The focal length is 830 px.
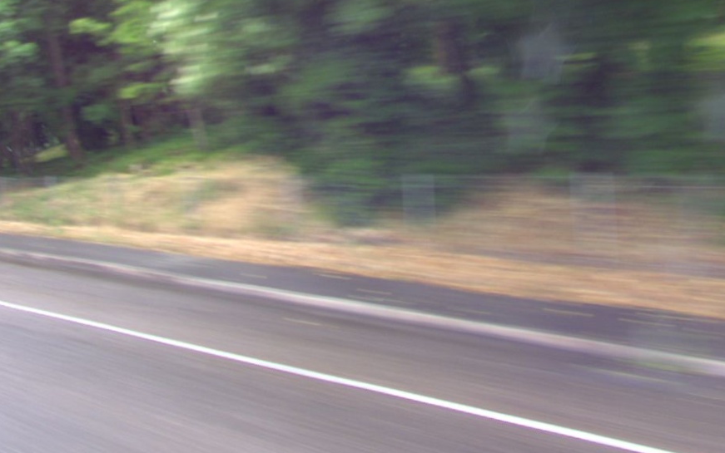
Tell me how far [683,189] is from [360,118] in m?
4.11

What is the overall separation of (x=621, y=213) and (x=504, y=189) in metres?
1.88

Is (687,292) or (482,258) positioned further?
(482,258)

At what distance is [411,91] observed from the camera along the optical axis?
1074 cm

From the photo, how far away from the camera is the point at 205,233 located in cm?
1402

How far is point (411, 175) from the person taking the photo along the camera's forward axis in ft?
40.4

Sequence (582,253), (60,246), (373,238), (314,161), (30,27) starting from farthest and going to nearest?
(30,27) > (60,246) > (314,161) > (373,238) > (582,253)

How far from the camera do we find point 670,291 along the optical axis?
8345 millimetres

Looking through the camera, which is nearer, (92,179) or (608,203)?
(608,203)

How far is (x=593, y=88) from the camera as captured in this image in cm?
1112

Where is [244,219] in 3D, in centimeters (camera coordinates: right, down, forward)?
(-197, -13, 1396)

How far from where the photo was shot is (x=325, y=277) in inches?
430

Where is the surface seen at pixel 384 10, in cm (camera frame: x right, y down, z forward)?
(26, -234, 906)

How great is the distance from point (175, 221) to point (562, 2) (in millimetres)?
7908

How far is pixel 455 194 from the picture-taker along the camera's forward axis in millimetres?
11280

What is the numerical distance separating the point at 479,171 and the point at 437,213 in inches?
42.0

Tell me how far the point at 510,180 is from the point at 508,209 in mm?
776

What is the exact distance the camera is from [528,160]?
11.2 m

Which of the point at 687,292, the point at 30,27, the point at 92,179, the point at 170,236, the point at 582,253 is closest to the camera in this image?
the point at 687,292

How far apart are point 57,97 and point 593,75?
16.8m

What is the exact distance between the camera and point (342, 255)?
1161 centimetres

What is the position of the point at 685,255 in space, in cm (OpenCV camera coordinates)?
(329, 28, 848)

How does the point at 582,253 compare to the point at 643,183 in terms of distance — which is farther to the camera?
the point at 643,183
